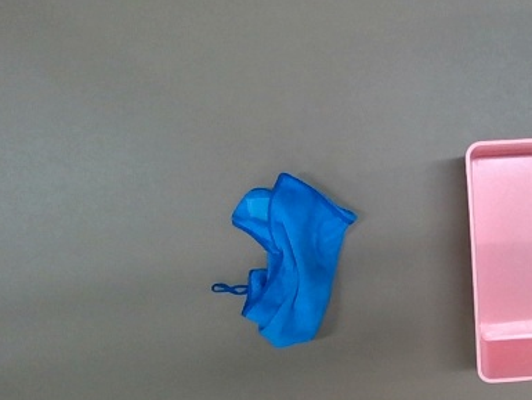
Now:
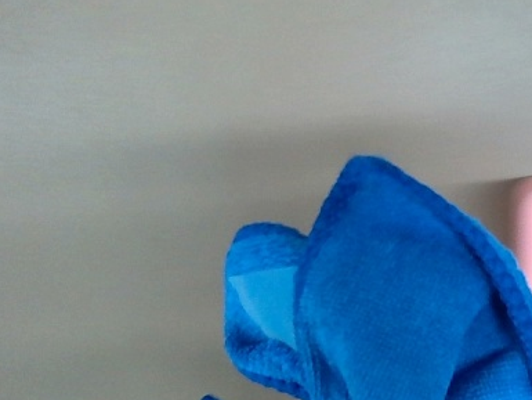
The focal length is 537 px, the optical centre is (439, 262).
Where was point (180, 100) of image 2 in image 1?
[264, 121]
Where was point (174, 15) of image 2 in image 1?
[262, 74]
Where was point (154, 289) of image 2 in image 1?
[244, 240]
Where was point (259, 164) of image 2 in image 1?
[310, 156]
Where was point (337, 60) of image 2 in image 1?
[355, 93]
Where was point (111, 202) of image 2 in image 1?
[220, 185]
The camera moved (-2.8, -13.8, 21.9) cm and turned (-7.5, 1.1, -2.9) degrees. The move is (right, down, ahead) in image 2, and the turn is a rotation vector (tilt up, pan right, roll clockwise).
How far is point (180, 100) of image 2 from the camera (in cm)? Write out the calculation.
In image 1: (264, 121)
Lens distortion: small
Without the rotation = (264, 121) rotated by (7.5, -1.1, 2.9) degrees = (254, 32)
Parallax in x = 254 − 180 = 74 px
Pixels from centre = 254 − 439 = -185 px
Depth = (focal length × move right − pixels from centre × move ahead) / parallax = (537 × (-2.8) − (-185) × 21.9) / 74 = (-1503.6 − (-4051.5)) / 74 = 2547.9 / 74 = 34.4 cm
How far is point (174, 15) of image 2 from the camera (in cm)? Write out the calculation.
In image 1: (262, 74)
Lens distortion: small
Without the rotation = (262, 74) rotated by (7.5, -1.1, 2.9) degrees = (252, -21)
Parallax in x = 252 − 174 = 78 px
Pixels from centre = 252 − 439 = -187 px
Depth = (focal length × move right − pixels from centre × move ahead) / parallax = (537 × (-2.8) − (-187) × 21.9) / 78 = (-1503.6 − (-4095.3)) / 78 = 2591.7 / 78 = 33.2 cm
